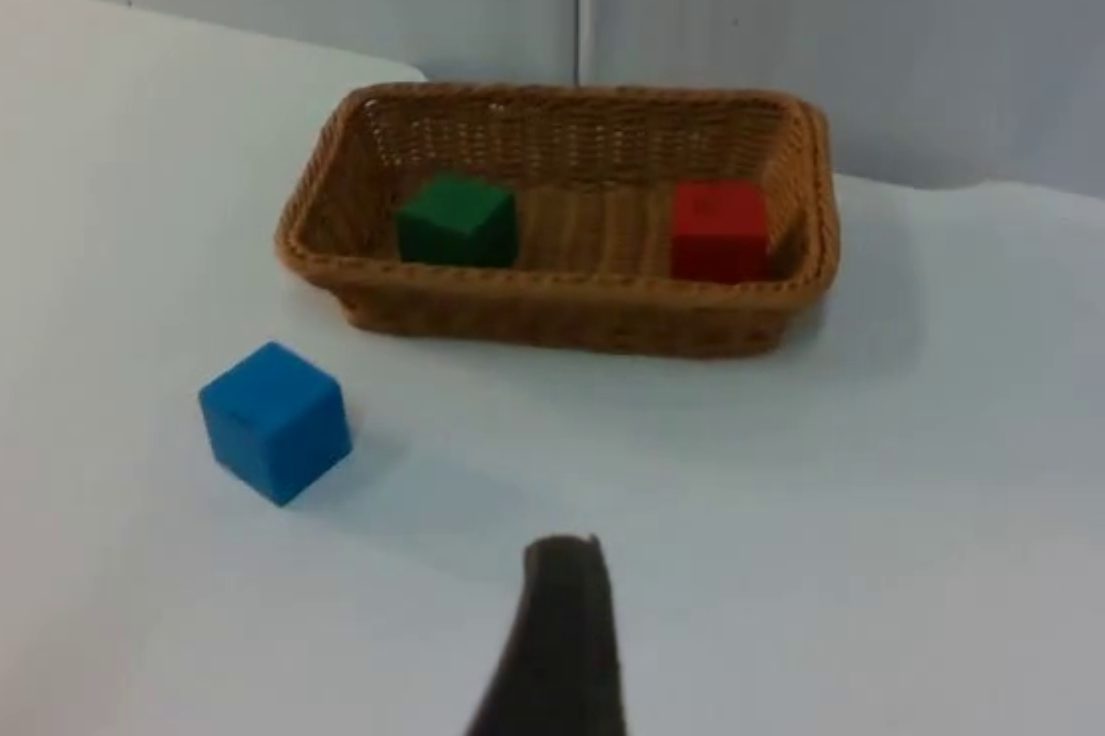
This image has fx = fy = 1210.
Would 'it's to the right of the blue cube near x=274, y=411' be a correct hint for locating the red cube near x=721, y=218 in this photo? -> yes
Which is nearer the left edge of the frame, the green cube near x=459, y=222 or the red cube near x=721, y=218? -> the green cube
Would making a life-size cutout of the basket near x=593, y=158 as large as the blue cube near x=274, y=411 really is require scaling it up? -> no
A mislabeled point sits on the green cube near x=459, y=222 although it was supposed to mark the blue cube near x=274, y=411. Is the mistake an offset to the right or left? -> right
